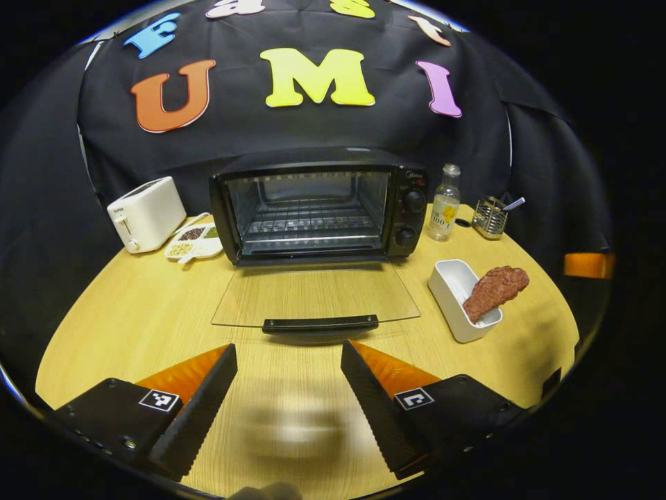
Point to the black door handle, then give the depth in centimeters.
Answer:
(x=320, y=324), 24 cm
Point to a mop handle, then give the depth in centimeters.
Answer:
I can't tell, because I don't see any mop handle.
